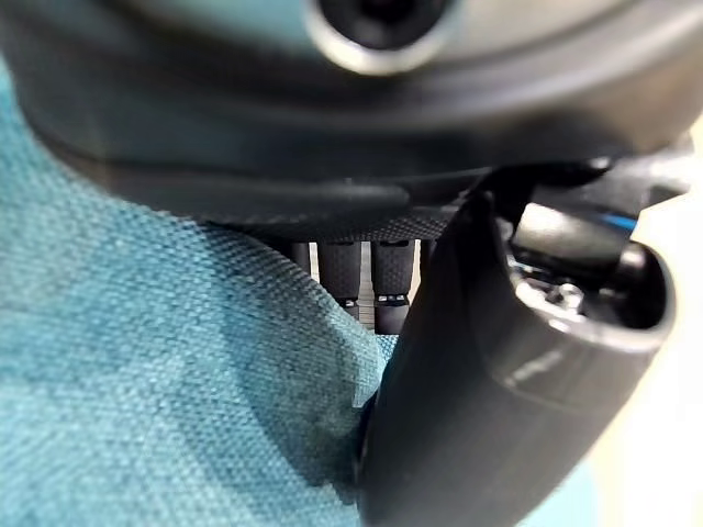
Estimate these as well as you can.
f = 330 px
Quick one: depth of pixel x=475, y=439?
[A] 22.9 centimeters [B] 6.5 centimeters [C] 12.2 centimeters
B
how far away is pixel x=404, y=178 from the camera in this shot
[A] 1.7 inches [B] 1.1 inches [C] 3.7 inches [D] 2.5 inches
D
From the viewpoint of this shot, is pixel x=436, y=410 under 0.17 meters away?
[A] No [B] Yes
B
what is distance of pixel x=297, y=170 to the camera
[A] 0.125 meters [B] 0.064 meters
B
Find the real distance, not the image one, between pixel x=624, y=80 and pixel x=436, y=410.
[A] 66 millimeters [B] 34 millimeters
A
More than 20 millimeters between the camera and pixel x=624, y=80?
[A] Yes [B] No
A
